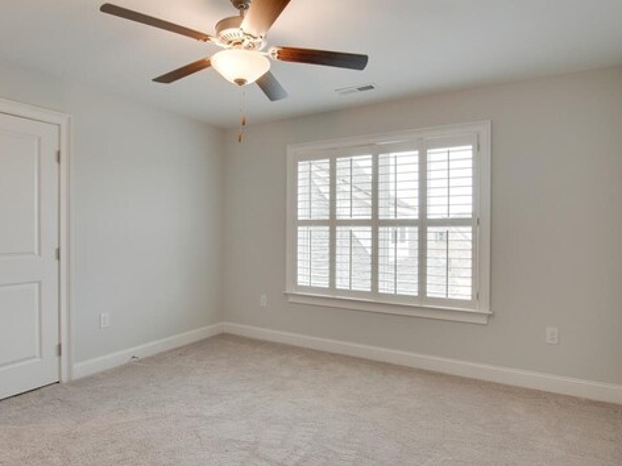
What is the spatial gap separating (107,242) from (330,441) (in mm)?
2607

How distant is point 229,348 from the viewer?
432cm

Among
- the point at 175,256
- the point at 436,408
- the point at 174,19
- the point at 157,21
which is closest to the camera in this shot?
the point at 157,21

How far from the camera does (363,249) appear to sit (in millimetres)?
4065

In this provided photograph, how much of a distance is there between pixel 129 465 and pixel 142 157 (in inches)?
109

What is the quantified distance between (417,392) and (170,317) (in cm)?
260

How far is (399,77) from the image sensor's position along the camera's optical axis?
3277 mm

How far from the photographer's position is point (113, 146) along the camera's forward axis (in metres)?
3.72

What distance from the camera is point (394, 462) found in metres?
2.25

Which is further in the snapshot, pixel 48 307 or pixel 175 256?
pixel 175 256

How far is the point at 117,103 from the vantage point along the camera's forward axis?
12.3 ft

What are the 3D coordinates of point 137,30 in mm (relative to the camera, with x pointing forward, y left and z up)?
(2503, 1068, 1244)

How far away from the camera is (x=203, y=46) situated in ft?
8.95

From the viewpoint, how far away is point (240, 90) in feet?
11.7

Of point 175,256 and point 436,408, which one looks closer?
point 436,408

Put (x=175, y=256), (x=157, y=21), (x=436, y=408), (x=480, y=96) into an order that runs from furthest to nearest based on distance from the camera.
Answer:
(x=175, y=256)
(x=480, y=96)
(x=436, y=408)
(x=157, y=21)

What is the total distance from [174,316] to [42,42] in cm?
276

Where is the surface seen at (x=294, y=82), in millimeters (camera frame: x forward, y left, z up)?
(3401, 140, 1252)

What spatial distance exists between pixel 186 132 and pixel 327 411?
3207 mm

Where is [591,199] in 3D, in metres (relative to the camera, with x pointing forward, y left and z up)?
(3.12, -2.10, 0.25)

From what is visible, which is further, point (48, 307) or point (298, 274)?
point (298, 274)

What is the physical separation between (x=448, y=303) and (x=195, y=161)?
10.00ft

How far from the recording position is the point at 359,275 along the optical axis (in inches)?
161
